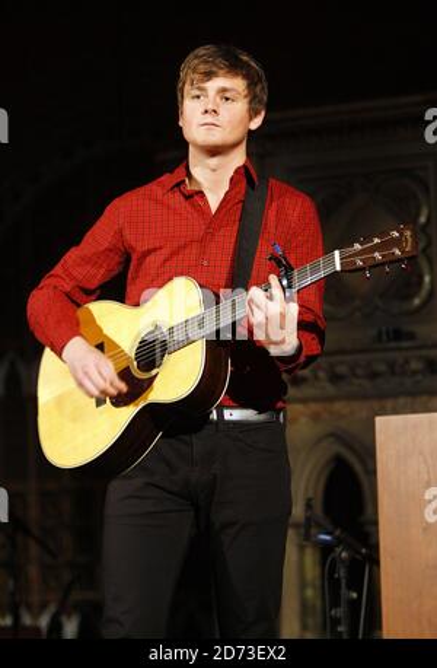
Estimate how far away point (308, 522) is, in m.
11.761
